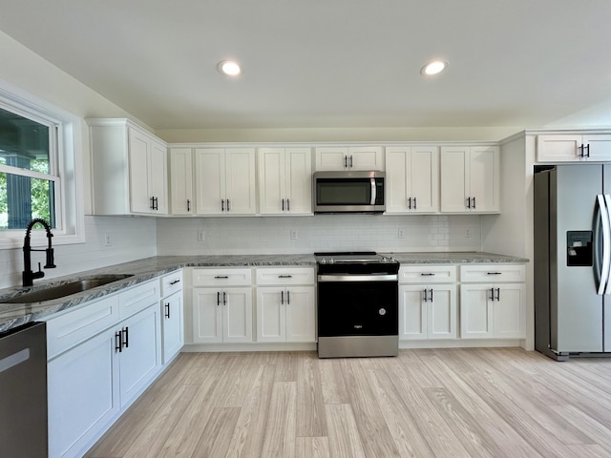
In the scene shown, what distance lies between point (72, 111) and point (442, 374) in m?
3.82

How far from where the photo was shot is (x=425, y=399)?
2104mm

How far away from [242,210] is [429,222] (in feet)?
7.57

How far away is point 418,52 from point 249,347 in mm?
3027

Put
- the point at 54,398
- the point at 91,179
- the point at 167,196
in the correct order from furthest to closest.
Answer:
the point at 167,196
the point at 91,179
the point at 54,398

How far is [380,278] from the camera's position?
2795 millimetres

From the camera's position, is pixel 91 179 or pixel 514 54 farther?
pixel 91 179

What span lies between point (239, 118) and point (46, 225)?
6.79 feet

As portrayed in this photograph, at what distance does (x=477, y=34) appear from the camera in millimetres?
1851

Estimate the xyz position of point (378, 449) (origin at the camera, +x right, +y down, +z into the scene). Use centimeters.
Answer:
(42, 127, 163)

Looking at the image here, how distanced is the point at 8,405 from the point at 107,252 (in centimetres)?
177

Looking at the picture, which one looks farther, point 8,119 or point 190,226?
point 190,226

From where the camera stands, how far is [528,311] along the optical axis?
2.91 metres

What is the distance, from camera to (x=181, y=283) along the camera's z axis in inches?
112

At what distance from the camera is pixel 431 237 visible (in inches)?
141

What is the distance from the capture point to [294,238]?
356 cm

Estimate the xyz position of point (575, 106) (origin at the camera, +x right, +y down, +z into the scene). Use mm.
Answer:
(2846, -1295, 2984)

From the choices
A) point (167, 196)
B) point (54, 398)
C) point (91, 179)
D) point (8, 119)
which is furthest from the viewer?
point (167, 196)

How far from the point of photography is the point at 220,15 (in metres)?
1.67

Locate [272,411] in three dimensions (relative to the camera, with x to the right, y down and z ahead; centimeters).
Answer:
(-23, 129, 199)

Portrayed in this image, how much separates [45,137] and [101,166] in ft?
1.31

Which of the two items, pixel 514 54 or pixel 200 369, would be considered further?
pixel 200 369

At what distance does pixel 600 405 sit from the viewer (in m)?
2.01
